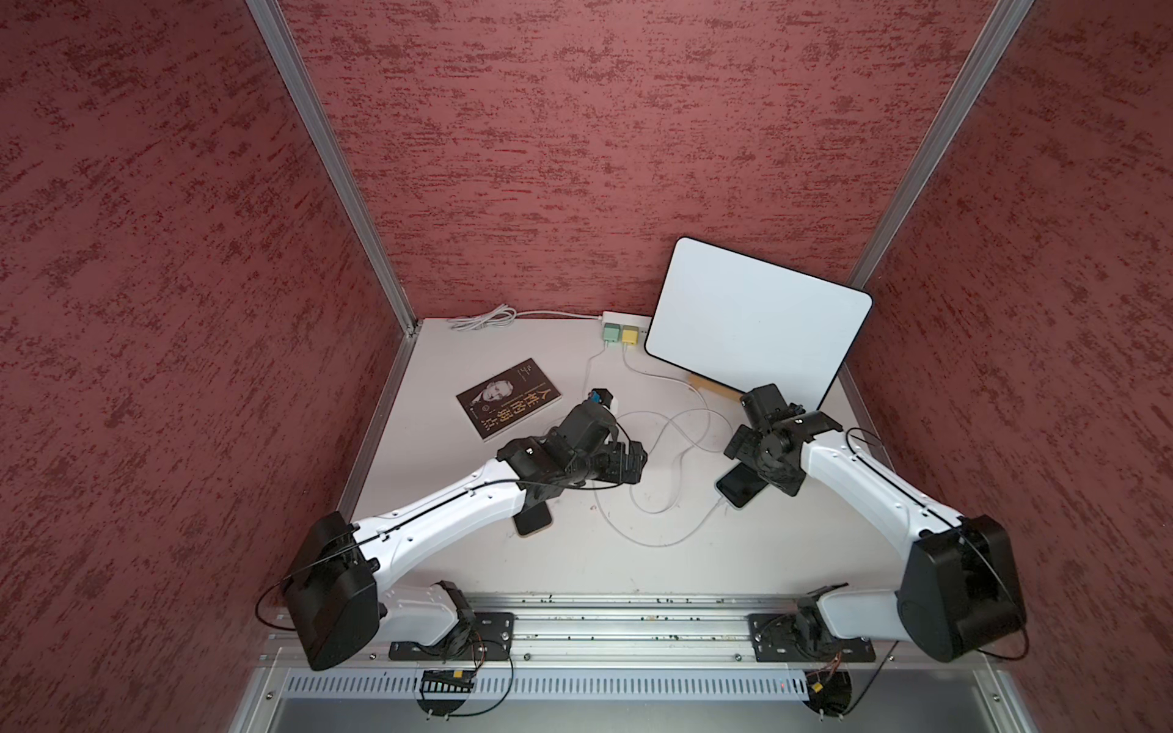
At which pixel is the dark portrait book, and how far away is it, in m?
(495, 402), 1.046 m
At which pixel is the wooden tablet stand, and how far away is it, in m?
(707, 386), 1.055 m
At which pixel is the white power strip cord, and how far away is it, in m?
(500, 316), 1.219 m
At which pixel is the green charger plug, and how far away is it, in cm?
(611, 331), 118.2 cm
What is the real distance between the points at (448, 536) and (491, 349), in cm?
76.1
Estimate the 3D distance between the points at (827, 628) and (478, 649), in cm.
54.5
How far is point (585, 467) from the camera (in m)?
0.644
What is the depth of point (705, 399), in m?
1.067
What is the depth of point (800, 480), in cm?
78.2
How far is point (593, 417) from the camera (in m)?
0.586
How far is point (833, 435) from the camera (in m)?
0.591
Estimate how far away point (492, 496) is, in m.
0.510
